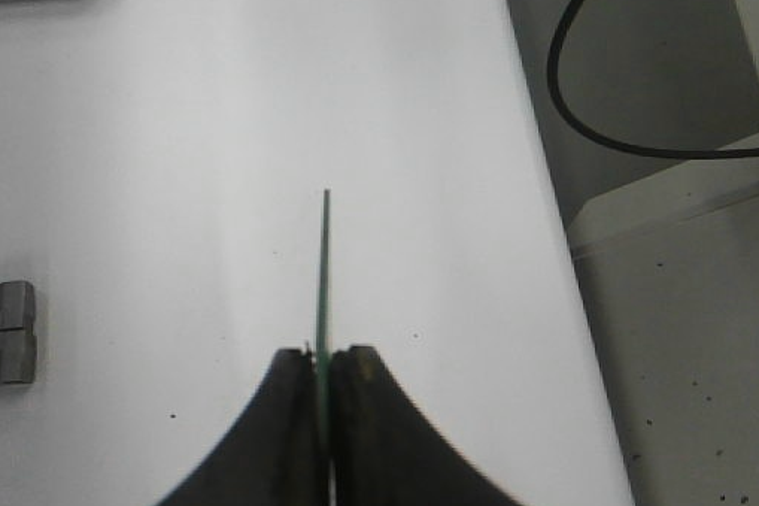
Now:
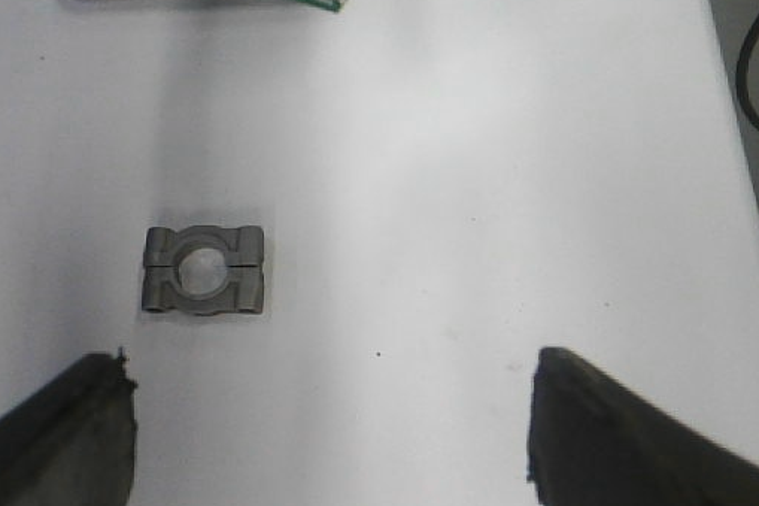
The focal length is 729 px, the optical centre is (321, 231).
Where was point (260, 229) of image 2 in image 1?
[26, 283]
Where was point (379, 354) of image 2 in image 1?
[173, 416]
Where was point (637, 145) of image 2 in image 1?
[440, 163]
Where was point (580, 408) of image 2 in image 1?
on the gripper
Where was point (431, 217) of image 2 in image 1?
[228, 254]
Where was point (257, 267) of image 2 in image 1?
[24, 330]
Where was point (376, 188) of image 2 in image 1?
[166, 225]
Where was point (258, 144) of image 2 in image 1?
[27, 181]
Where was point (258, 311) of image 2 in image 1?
[28, 380]
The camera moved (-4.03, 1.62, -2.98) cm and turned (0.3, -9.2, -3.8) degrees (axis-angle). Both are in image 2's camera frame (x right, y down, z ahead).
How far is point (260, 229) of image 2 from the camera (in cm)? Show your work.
Same point in image 1: (26, 283)
Lens distortion: small
With the camera's turn undone = (26, 283) rotated by (-0.3, 9.2, 3.8) degrees = (152, 269)
Disparity in x = 152 - 260 = -108 px
Pixels from centre = 152 - 321 = -169 px
Depth = (focal length * move right - pixels from centre * move ahead) / disparity = (729 * (-4.03) - (-169) * (-2.98)) / (-108) = (-2937.87 - 503.62) / (-108) = -3441.49 / (-108) = 31.9 cm
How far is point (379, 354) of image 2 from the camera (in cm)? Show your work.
Same point in image 1: (173, 416)
Lens distortion: small
With the camera's turn undone = (173, 416) rotated by (-0.3, 9.2, 3.8) degrees = (280, 410)
Disparity in x = 280 - 379 = -99 px
Pixels from centre = 280 - 321 = -41 px
Depth = (focal length * move right - pixels from centre * move ahead) / disparity = (729 * (-4.03) - (-41) * (-2.98)) / (-99) = (-2937.87 - 122.18) / (-99) = -3060.05 / (-99) = 30.9 cm
